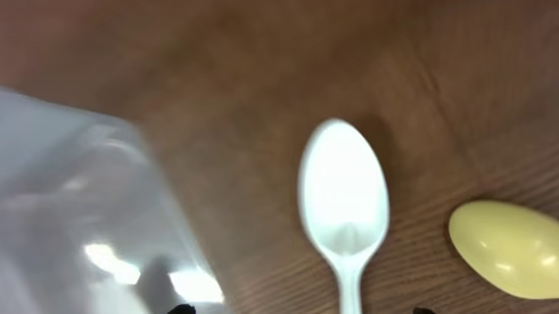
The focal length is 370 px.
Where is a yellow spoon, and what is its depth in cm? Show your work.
Pixel: (517, 246)
Endpoints: (524, 297), (550, 217)
Apparent size = √((550 − 524)² + (297 − 217)²) = 84 px
Actual size ≈ 3.3 cm
Distance from the camera = focal length × actual size / apparent size = 370 × 3.3 / 84 = 14.5 cm
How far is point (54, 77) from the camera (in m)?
0.206
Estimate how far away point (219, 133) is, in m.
0.183
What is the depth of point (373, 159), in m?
0.153
